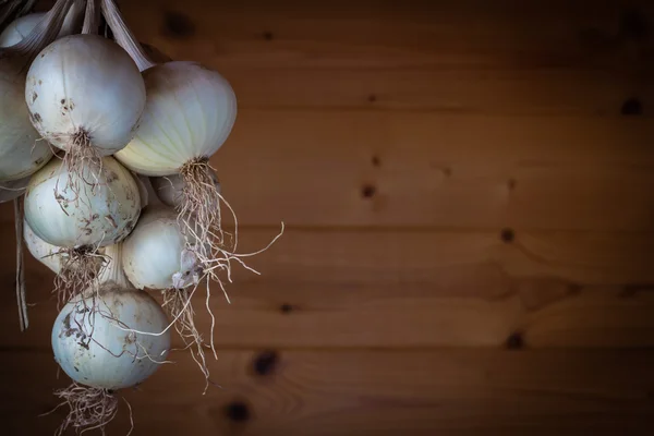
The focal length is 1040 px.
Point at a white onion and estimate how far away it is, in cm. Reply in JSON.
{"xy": [111, 332], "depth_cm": 72.1}
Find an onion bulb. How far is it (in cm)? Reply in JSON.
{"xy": [185, 142], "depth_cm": 70.0}
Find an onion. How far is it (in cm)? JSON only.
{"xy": [82, 215], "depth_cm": 67.4}
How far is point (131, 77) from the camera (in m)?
0.65
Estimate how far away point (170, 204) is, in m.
0.77
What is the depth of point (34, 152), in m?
0.67
